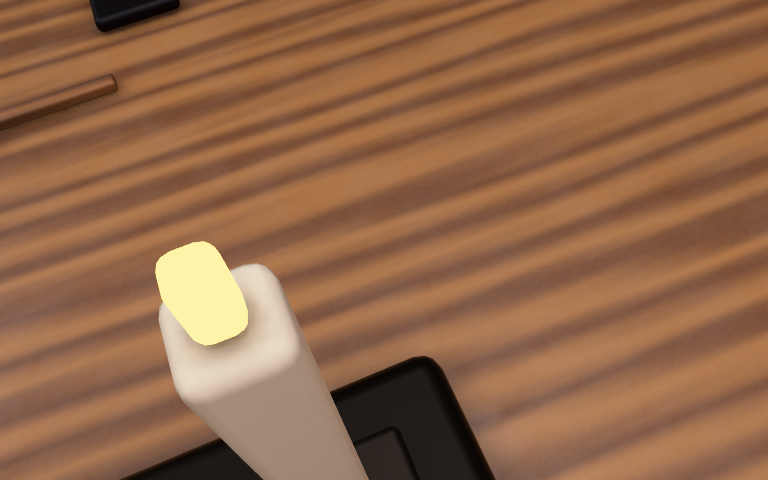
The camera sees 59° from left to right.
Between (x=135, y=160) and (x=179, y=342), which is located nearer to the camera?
(x=179, y=342)

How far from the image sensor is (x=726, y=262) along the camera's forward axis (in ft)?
1.892

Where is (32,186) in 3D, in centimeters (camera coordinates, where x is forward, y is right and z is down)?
(68.5, -35.2, -5.4)

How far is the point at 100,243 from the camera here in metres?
0.641

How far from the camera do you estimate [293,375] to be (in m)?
0.189

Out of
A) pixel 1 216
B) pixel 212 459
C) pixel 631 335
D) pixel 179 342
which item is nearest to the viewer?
pixel 179 342

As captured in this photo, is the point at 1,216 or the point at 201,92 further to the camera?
the point at 201,92

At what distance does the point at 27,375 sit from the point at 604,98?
59.0cm

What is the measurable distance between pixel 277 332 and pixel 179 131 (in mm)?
572

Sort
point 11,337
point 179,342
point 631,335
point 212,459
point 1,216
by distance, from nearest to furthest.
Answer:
1. point 179,342
2. point 212,459
3. point 631,335
4. point 11,337
5. point 1,216

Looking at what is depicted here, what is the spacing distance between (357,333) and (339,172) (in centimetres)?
17.1

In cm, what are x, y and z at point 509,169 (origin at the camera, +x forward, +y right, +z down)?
(64.6, 11.9, -6.7)

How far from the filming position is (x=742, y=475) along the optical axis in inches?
19.19

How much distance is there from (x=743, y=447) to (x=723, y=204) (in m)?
0.217

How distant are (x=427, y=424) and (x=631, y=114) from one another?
37.8 cm

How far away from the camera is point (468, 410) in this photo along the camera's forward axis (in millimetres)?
529

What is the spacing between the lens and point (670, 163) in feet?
2.082

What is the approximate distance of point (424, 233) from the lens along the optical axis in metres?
0.617

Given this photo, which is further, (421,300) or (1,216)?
(1,216)

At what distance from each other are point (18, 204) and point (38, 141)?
8.0 cm

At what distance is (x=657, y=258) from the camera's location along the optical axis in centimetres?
58.4

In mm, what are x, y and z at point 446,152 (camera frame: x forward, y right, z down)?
(664, 61, -85)

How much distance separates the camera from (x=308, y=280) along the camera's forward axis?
601 millimetres
